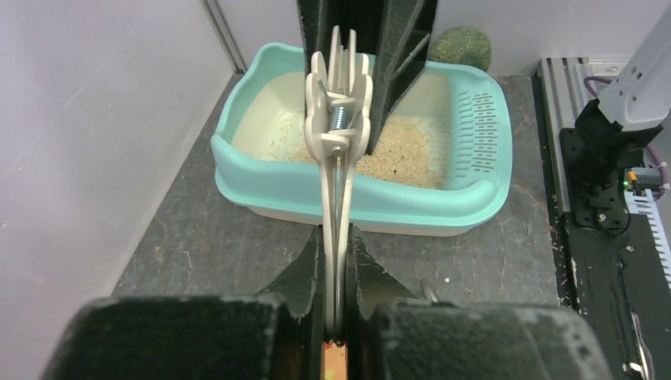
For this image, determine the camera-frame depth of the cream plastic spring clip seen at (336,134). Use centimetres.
12.1 centimetres.
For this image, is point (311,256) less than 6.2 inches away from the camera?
Yep.
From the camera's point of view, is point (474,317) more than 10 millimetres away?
Yep.
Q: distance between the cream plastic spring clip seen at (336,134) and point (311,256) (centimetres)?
4.3 centimetres.
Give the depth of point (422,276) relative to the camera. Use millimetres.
520 millimetres.
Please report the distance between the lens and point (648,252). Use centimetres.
48.3 centimetres.
